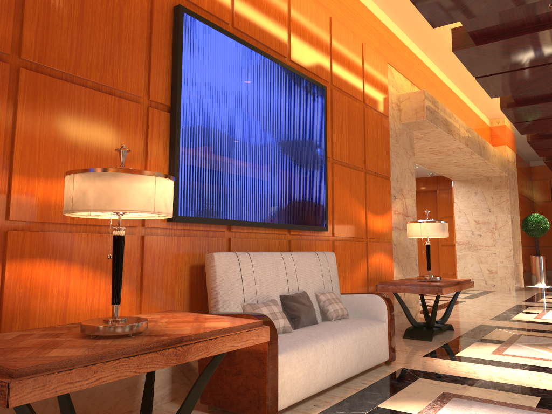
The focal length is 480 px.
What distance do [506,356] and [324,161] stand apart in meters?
2.43

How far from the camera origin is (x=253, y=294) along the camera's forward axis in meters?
3.21

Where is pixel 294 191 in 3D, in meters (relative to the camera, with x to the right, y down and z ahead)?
(0.16, 0.03, 4.19)

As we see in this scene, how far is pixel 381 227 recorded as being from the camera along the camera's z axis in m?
5.83

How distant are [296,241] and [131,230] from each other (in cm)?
177

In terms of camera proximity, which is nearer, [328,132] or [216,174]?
[216,174]

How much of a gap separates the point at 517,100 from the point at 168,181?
738 cm

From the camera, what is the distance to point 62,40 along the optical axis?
2537 mm

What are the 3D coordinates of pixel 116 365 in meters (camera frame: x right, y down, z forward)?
(-0.56, 0.62, 1.66)

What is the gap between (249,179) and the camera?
3.68m

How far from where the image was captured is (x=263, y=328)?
235 cm

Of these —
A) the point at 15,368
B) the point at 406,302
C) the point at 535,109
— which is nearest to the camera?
the point at 15,368

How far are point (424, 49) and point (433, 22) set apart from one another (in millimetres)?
2997

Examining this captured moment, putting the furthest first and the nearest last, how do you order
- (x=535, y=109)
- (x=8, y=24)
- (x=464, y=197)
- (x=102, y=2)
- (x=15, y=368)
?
(x=464, y=197)
(x=535, y=109)
(x=102, y=2)
(x=8, y=24)
(x=15, y=368)

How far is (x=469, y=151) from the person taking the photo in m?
8.73

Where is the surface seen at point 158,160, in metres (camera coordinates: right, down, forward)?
(-0.74, -0.17, 3.02)

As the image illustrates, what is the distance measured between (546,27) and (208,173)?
13.5 feet

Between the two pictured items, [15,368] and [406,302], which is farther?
[406,302]

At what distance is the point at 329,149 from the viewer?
488 cm

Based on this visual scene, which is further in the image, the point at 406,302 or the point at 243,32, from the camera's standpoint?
the point at 406,302

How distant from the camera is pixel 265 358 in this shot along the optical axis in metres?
2.60

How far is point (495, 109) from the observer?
36.3 ft

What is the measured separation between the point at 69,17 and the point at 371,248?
4.05 m
